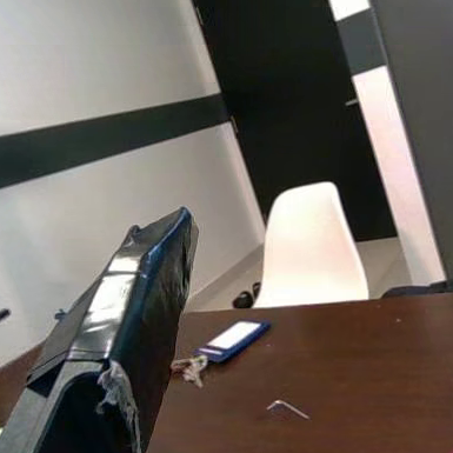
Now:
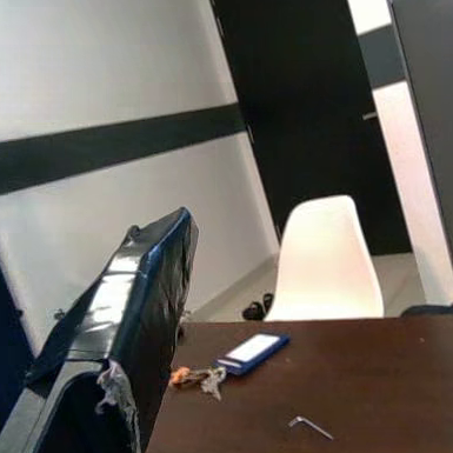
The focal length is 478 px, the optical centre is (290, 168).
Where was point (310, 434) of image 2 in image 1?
[287, 416]
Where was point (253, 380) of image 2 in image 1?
[234, 366]
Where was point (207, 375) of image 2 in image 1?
[189, 364]
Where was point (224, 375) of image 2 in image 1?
[205, 363]
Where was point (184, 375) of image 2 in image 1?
hidden
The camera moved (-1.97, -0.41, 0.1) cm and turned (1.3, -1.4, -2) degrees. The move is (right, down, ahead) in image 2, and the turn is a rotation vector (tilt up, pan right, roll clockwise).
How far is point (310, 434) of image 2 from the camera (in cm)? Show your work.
Same point in image 1: (287, 416)
Lens distortion: small
With the camera's turn undone = (287, 416) rotated by (-1.3, 1.4, 2) degrees = (290, 430)
Disparity in x = 290 - 310 = -20 px
Pixels from centre = 290 - 290 = 0 px
Depth = (focal length × move right - pixels from centre × move ahead) / disparity = (478 × (-1.97) - 0 × 0.1) / (-20) = (-941.66 - 0) / (-20) = -941.66 / (-20) = 47.1 cm
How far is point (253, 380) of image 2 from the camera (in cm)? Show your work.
Same point in image 1: (234, 366)
Lens distortion: small
With the camera's turn undone = (234, 366) rotated by (-1.3, 1.4, 2) degrees = (238, 376)
Disparity in x = 238 - 253 = -15 px
Pixels from centre = 238 - 290 = -52 px
Depth = (focal length × move right - pixels from centre × move ahead) / disparity = (478 × (-1.97) - (-52) × 0.1) / (-15) = (-941.66 - (-5.2)) / (-15) = -936.46 / (-15) = 62.4 cm
